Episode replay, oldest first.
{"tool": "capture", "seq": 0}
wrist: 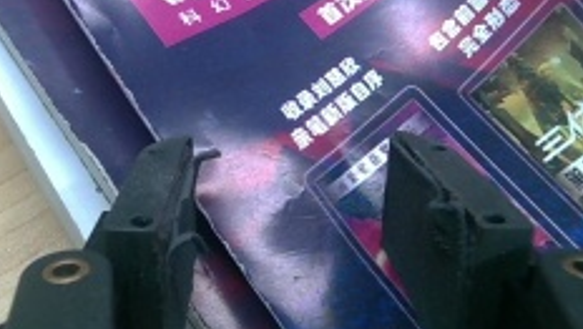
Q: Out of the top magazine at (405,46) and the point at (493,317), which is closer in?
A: point at (493,317)
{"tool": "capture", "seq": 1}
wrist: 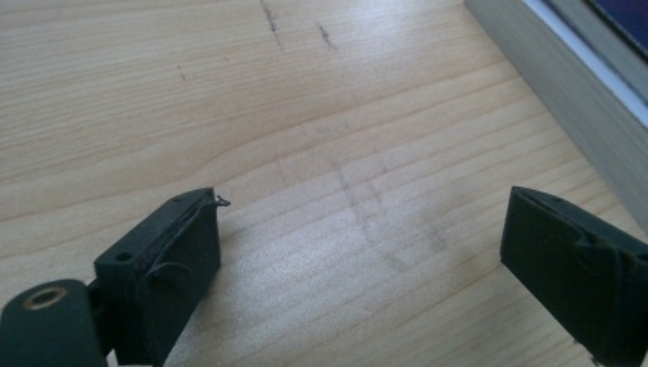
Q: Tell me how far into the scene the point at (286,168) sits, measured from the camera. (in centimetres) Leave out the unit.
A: 11.6
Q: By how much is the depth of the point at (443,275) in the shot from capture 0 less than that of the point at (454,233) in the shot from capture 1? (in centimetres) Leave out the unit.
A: 3.0
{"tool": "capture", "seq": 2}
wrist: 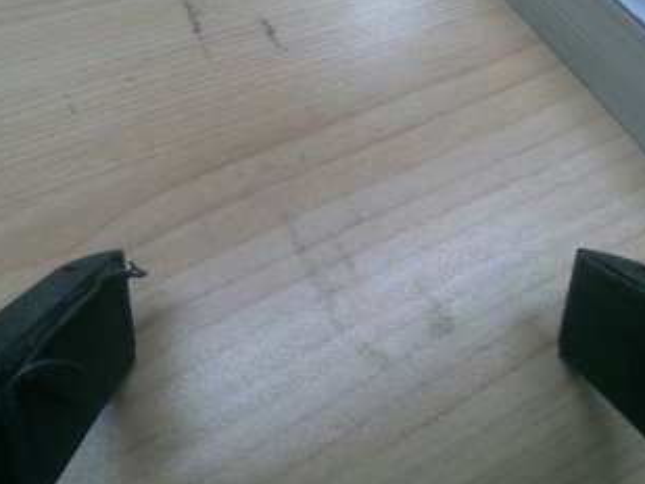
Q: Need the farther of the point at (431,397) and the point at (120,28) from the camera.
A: point at (120,28)
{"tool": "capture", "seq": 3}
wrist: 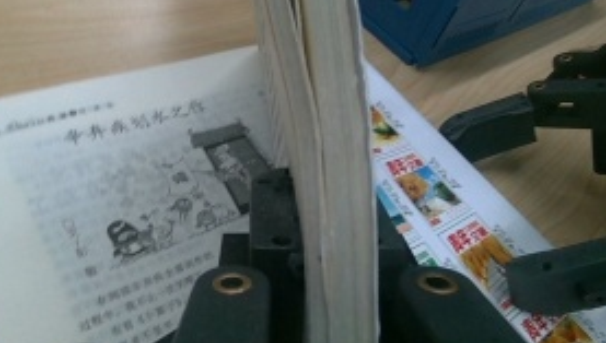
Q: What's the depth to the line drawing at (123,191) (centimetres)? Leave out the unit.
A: 15.4
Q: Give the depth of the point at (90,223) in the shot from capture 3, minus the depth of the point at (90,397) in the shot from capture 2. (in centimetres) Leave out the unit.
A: 7.3
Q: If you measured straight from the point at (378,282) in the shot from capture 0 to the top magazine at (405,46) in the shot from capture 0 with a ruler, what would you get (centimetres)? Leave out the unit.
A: 6.2
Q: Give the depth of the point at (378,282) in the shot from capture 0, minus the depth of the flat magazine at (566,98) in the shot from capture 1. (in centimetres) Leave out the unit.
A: -3.2
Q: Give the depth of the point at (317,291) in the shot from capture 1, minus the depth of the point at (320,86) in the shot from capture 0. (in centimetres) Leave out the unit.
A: -2.0
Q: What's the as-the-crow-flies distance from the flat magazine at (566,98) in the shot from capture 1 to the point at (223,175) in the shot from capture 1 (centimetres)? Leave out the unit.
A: 13.4
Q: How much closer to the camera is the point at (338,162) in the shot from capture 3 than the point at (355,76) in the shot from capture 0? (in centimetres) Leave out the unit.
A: 4.7
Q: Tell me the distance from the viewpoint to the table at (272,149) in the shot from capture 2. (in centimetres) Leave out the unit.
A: 12.0
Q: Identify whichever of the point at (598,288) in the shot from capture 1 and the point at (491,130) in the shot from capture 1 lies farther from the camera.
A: point at (491,130) in the shot from capture 1
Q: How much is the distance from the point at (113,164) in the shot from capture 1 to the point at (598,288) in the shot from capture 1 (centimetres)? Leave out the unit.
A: 13.6
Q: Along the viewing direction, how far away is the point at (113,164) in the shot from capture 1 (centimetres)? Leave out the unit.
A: 11.2
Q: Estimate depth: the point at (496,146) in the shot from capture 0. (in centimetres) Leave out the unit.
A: 11.8
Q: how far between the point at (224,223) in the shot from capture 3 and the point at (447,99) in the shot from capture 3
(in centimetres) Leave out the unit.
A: 16.0
